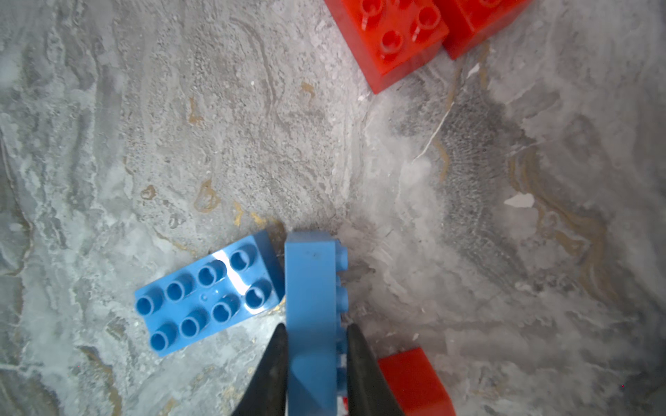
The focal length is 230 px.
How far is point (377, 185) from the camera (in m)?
0.12
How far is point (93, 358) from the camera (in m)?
0.13
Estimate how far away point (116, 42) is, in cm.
12.8
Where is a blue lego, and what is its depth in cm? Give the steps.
Pixel: (315, 254)
Edge pixels: (286, 324), (340, 323)
Span in the image = √((340 - 286)² + (324 - 323)²) = 54 px
True span ≈ 2.0 cm
Distance = focal length × true span / span in the image = 230 × 2.0 / 54 = 8.5 cm
